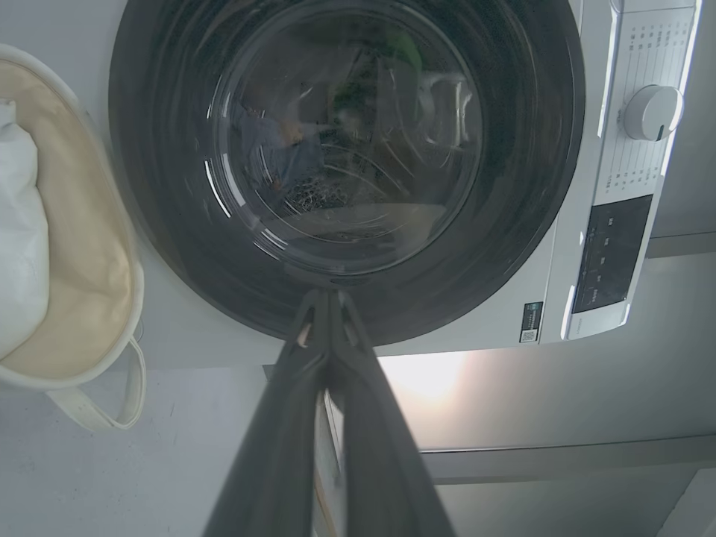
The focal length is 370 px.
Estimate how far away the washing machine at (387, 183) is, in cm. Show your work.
Actual size ~ 62.7 cm
Opposite edges: (123, 183), (662, 183)
Size in pixels = 662 - 123 = 539 px
Distance = focal length * actual size / size in pixels = 370 * 62.7 / 539 = 43.0 cm
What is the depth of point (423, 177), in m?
0.45
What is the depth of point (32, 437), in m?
0.52
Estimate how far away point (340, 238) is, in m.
0.49
